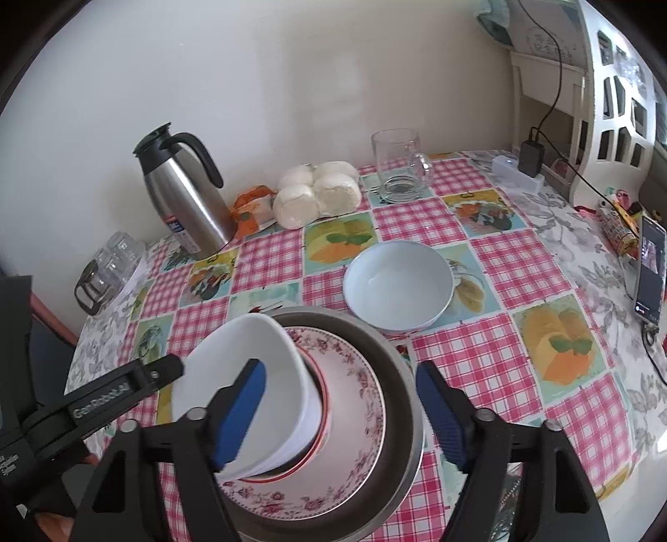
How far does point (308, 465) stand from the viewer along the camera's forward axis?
0.184 m

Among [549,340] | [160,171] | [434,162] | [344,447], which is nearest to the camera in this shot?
[344,447]

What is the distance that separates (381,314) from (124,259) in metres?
0.678

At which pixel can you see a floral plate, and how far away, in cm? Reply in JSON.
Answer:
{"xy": [363, 400], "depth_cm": 20.3}

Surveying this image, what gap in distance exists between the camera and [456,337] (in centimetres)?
25.6

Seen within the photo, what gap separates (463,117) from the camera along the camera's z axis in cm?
46.3

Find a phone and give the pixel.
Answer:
(648,271)

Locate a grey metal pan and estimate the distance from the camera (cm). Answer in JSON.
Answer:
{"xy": [396, 375], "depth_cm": 19.0}

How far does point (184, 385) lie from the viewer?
0.522 feet

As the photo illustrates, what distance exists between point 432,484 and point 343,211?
40.7cm

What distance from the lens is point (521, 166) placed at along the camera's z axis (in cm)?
35.7

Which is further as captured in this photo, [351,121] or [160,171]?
[351,121]

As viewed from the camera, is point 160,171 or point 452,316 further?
point 160,171

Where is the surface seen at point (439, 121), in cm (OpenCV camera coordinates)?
(24.4, -41.3, 47.8)

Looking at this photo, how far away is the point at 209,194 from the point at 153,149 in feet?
0.481

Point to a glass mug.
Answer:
[398,171]

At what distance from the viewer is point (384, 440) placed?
16.5 cm

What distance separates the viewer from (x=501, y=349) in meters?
0.232

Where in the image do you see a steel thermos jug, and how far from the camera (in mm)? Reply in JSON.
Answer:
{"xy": [184, 192], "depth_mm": 371}

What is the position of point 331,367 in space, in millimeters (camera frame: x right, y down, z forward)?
(-6, 69, 235)

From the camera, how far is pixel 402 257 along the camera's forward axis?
0.288 metres

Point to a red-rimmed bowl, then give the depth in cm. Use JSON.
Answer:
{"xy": [323, 400], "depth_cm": 15.8}

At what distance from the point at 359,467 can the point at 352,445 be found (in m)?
0.024
